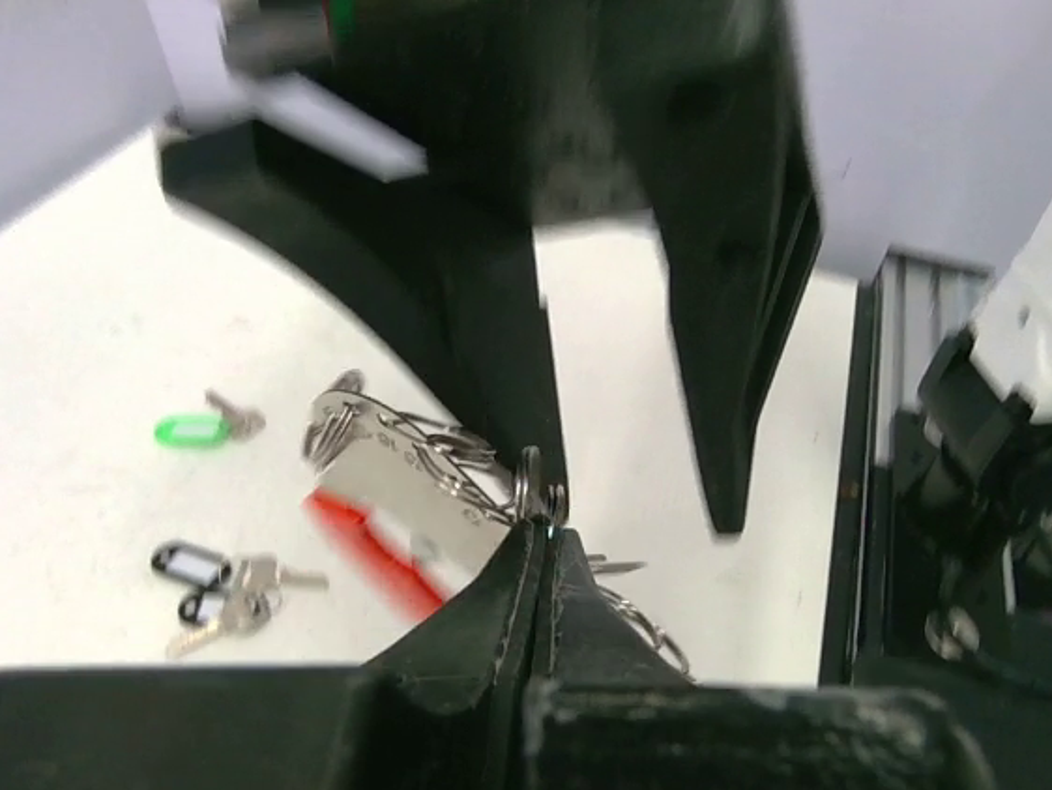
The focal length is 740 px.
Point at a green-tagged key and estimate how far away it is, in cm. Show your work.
Pixel: (178, 431)
Opposite edges: (154, 431), (229, 431)
Apparent size = 229 − 154 = 75 px
Real size ≈ 4.9 cm
Depth = focal length × real size ÷ apparent size = 740 × 4.9 ÷ 75 = 48.3 cm
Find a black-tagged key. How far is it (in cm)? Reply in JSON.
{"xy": [184, 562], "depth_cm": 42.2}
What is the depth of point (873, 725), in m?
0.033
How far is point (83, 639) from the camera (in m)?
0.391
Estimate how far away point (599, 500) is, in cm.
47.3
